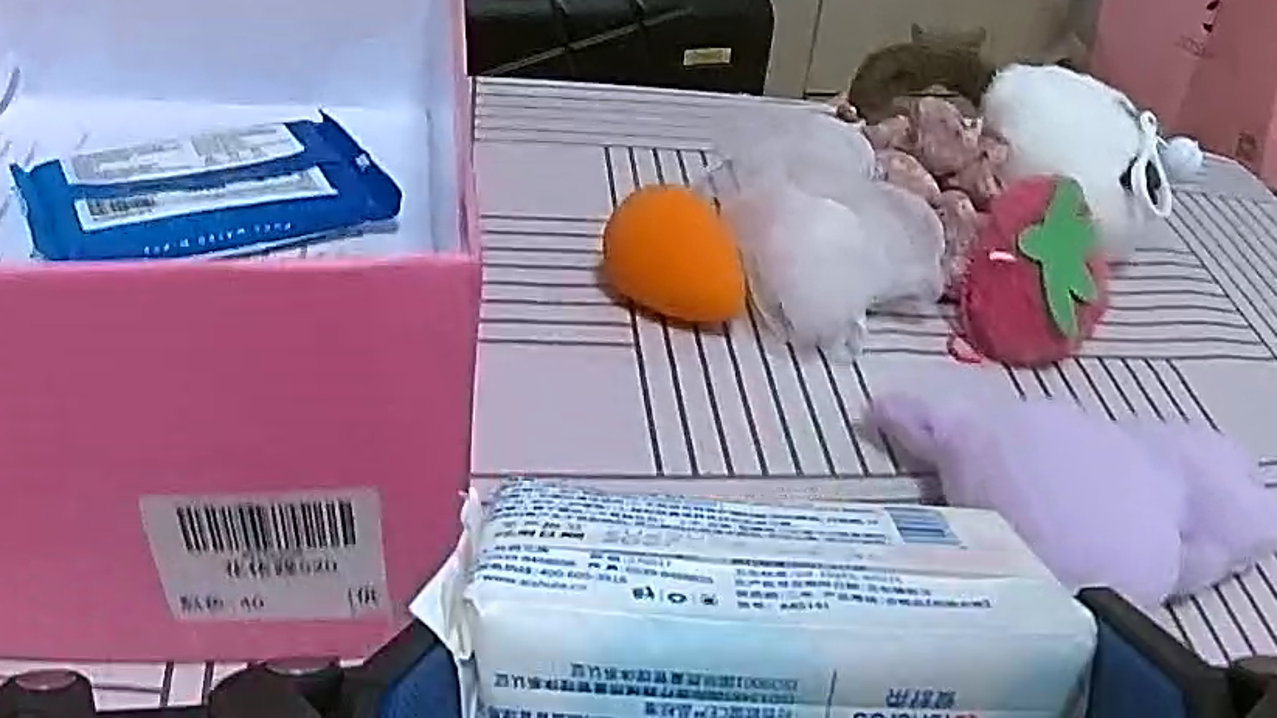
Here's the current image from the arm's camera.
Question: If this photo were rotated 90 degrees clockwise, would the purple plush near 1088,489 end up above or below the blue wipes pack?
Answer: Below

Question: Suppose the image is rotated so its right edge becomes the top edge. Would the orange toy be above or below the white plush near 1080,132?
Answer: Below

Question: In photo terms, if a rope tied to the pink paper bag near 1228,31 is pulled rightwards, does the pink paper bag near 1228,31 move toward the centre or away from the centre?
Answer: Away from the centre

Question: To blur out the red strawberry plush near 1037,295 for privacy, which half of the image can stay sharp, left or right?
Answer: Left

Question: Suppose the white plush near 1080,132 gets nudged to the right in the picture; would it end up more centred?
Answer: No

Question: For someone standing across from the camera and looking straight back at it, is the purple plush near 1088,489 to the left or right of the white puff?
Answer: Left

